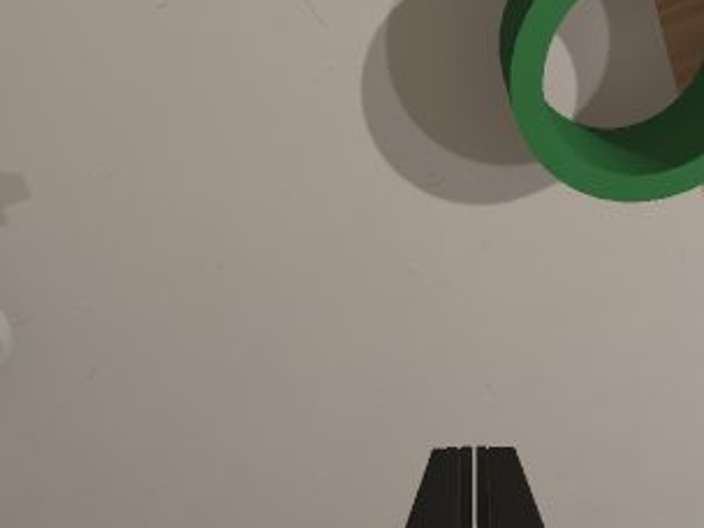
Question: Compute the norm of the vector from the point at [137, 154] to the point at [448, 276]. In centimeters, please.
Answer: 14.9 cm

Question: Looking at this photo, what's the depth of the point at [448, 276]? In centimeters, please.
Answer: 31.1 cm

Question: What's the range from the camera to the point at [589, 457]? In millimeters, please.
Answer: 372 mm

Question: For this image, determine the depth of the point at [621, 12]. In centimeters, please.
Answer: 23.0 cm

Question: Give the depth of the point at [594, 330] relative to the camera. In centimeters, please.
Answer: 31.8 cm

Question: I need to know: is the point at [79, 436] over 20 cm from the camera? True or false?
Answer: true

